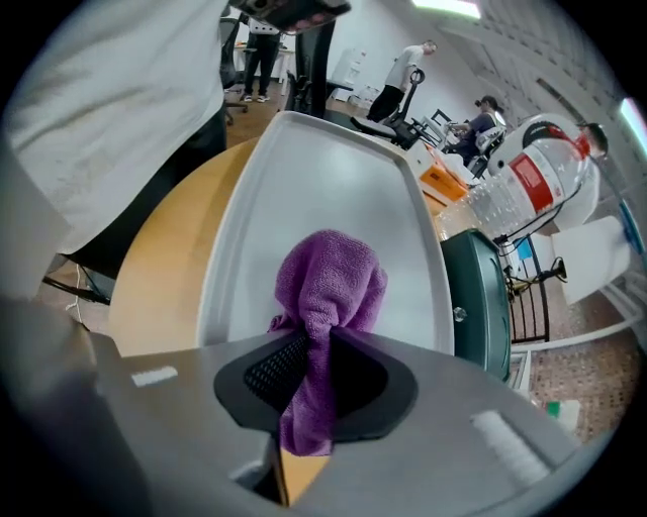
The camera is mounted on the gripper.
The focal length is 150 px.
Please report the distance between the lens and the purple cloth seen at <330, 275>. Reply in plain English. The estimated depth of the purple cloth seen at <330, 275> from the camera is 10.0 cm.
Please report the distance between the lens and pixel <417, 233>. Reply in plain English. The estimated depth of pixel <417, 233> from the camera is 17.8 cm.
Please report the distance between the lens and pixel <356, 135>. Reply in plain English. The estimated depth of pixel <356, 135> from the camera is 21.4 cm.
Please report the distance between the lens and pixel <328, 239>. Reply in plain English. The estimated depth of pixel <328, 239> from the camera is 10.4 cm.
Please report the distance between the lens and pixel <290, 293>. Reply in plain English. The estimated depth of pixel <290, 293> from the camera is 10.3 cm.
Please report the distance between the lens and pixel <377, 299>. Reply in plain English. The estimated depth of pixel <377, 299> from the camera is 11.0 cm.
